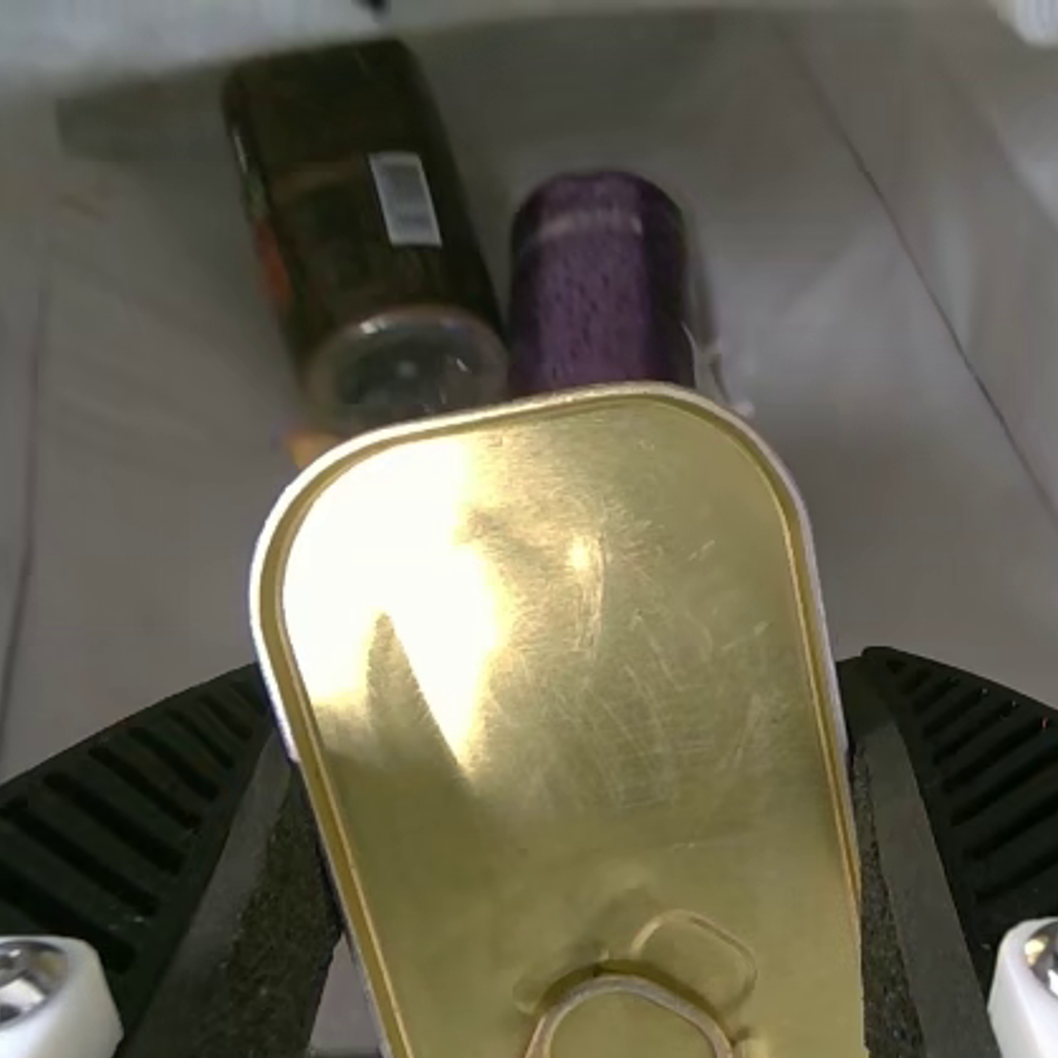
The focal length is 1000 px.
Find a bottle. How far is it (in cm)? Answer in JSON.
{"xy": [372, 228], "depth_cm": 28.2}
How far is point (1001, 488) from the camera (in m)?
0.308
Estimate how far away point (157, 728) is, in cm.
9.5
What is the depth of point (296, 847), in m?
0.093
